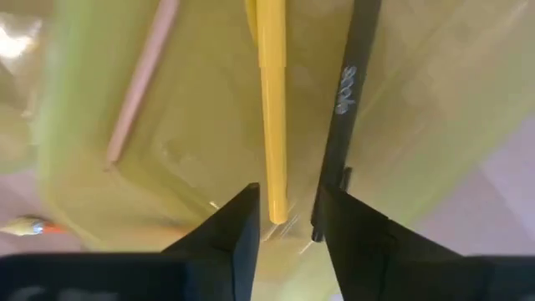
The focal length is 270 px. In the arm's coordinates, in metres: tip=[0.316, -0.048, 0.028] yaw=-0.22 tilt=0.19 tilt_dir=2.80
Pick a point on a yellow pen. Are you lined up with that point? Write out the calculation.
Yellow pen: pixel (269, 109)
Going straight down, the gripper lands at: (298, 167)
Gap right in the image ≈ -0.012 m
Gap up in the image ≈ 0.032 m
Image right, in the arm's axes = (cos(yaw), sin(yaw)) = (cos(-0.22), sin(-0.22)) = (0.976, -0.218)
Image up, in the arm's axes = (-sin(yaw), cos(yaw)) = (0.218, 0.976)
Move = gap right · image right + gap up · image up = -0.012 · (0.976, -0.218) + 0.032 · (0.218, 0.976) = (-0.005, 0.034) m
New position = tip + move = (0.316, -0.048) + (-0.005, 0.034) = (0.311, -0.014) m
Length of the move = √((-0.005)² + 0.034²) = 0.034 m
Lined up (within 0.02 m)? 0.034 ≥ 0.02, so no
